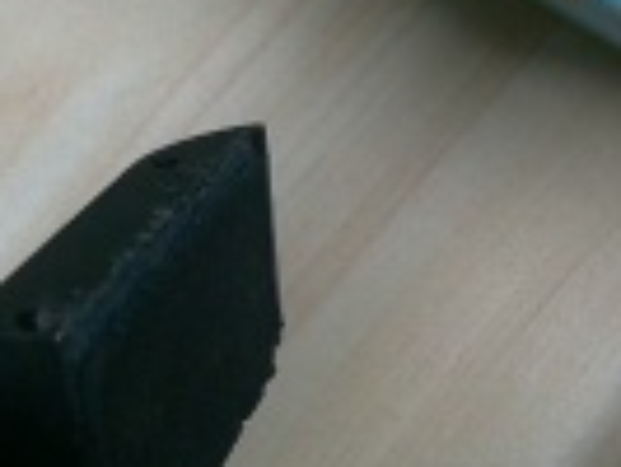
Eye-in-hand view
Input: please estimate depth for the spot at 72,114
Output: 158 millimeters
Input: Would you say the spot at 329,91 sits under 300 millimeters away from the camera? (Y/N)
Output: Y
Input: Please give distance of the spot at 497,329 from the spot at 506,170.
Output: 23 millimeters
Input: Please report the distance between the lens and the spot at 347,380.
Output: 144 millimeters
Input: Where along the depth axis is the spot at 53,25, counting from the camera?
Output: 162 millimeters
